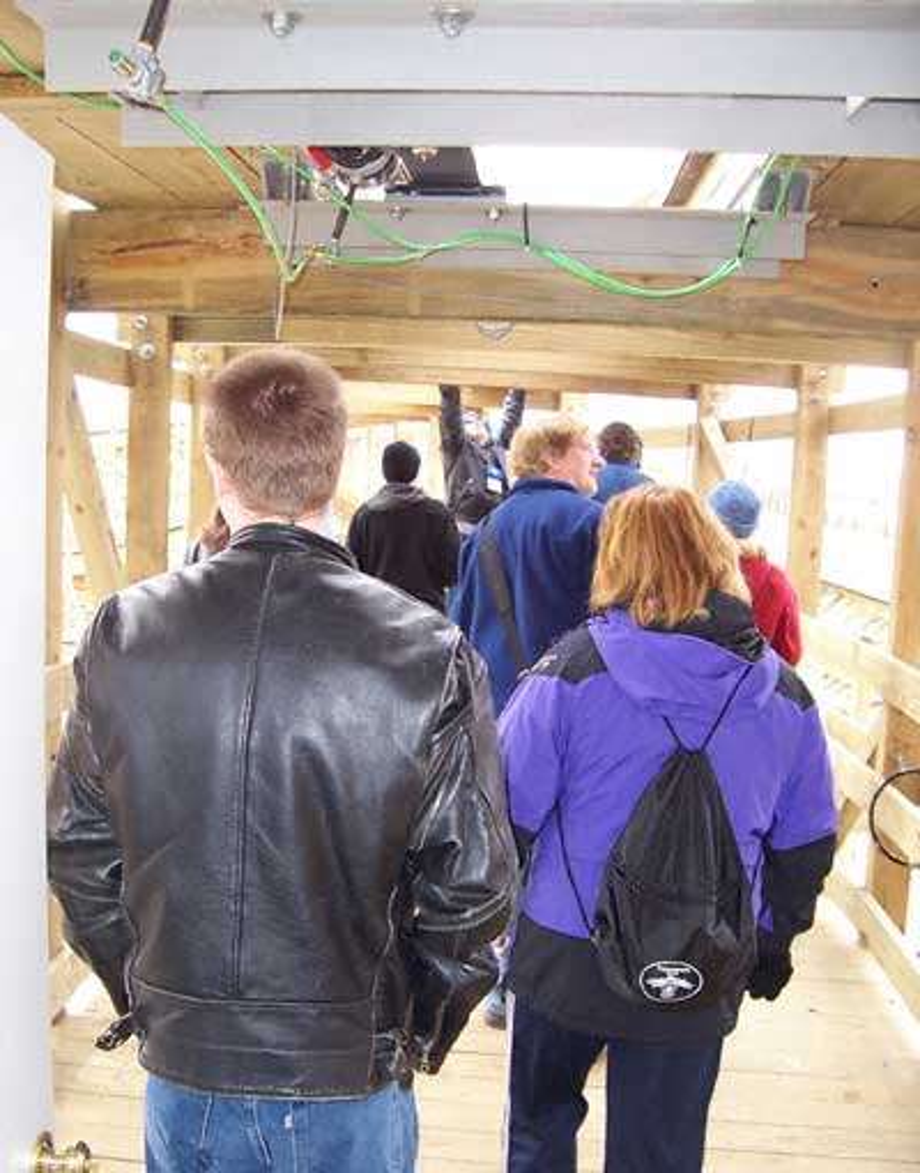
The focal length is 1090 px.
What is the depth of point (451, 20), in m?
1.317
